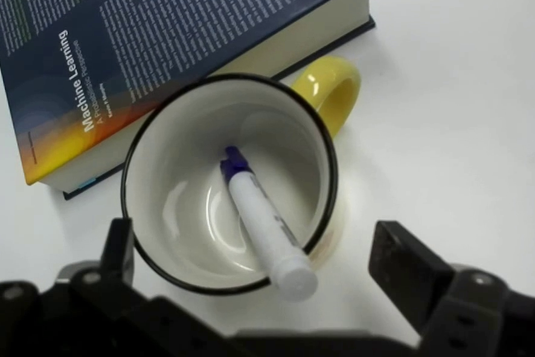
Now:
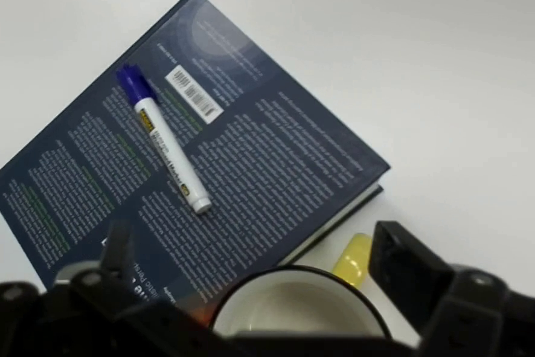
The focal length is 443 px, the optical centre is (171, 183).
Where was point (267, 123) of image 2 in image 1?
out of view
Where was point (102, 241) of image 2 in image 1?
[60, 34]
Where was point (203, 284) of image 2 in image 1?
[136, 84]
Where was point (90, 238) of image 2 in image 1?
[50, 29]
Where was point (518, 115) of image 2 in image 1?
out of view
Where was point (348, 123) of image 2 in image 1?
out of view
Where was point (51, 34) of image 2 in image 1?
out of view
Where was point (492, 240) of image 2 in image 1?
[485, 95]
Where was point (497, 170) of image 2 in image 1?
[524, 12]
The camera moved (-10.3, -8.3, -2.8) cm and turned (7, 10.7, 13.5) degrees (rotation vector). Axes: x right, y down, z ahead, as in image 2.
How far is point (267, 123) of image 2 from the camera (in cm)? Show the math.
Same point in image 1: out of view, so can't triangulate
Estimated depth ≈ 30.7 cm
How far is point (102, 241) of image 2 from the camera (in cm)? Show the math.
Same point in image 1: (60, 34)
Lens distortion: small
With the camera's turn undone = (60, 34) rotated by (-7, -10.7, -13.5) degrees = (-56, 124)
Shift in x = -56 - 102 = -158 px
Pixels from centre = -56 - 171 = -227 px
Depth = (focal length · move right - pixels from centre · move ahead) / shift = (443 · (-10.3) - (-227) · (-2.8)) / (-158) = (-4562.9 - 635.6) / (-158) = -5198.5 / (-158) = 32.9 cm
